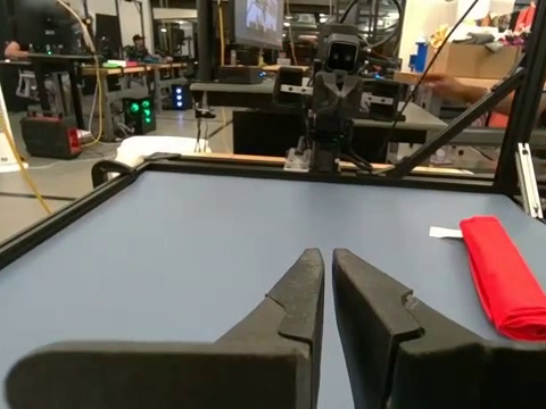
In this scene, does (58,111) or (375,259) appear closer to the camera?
(375,259)

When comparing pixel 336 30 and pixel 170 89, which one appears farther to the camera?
pixel 170 89

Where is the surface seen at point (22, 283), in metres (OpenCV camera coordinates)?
(-0.285, 0.090, 0.432)

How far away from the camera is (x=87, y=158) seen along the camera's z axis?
12.333 ft

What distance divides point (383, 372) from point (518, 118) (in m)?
0.758

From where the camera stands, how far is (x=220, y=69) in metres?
1.179

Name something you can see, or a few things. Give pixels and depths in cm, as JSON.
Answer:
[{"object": "broad flat rail", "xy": [156, 369], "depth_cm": 3.6}]

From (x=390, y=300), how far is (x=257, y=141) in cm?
134.9

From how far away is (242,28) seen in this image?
1.161 meters

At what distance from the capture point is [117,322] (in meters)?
0.368

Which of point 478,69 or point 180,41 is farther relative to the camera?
point 180,41

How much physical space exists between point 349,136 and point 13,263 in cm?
58.5

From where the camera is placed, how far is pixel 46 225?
0.518 metres

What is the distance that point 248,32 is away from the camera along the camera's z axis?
47.52 inches

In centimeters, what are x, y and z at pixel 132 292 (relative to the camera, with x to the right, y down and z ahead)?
(-15.3, 9.7, 41.0)

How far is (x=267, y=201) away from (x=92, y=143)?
3.941m

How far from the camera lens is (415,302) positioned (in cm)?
7.1

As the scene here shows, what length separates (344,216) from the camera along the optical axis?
0.595 meters
